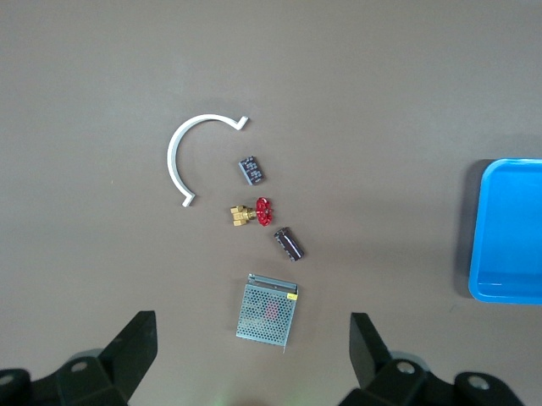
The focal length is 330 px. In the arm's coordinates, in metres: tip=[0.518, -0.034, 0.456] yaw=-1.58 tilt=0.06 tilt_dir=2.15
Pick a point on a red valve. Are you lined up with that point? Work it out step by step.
Red valve: pixel (264, 211)
Spot straight below the gripper: (280, 209)
Error right in the image ≈ -0.026 m
Error up in the image ≈ 0.005 m
Image right, in the arm's axes = (cos(yaw), sin(yaw)) = (cos(-1.58), sin(-1.58)) = (-0.009, -1.000)
Image up, in the arm's axes = (-sin(yaw), cos(yaw)) = (1.000, -0.009)
Move = error right × image right + error up × image up = -0.026 × (-0.009, -1.000) + 0.005 × (1.000, -0.009) = (0.005, 0.026) m
Target = tip + move = (0.518, -0.034) + (0.005, 0.026) = (0.523, -0.008) m
Distance to move = √(0.005² + 0.026²) = 0.026 m
Lined up (within 0.02 m)? 0.026 ≥ 0.02, so no
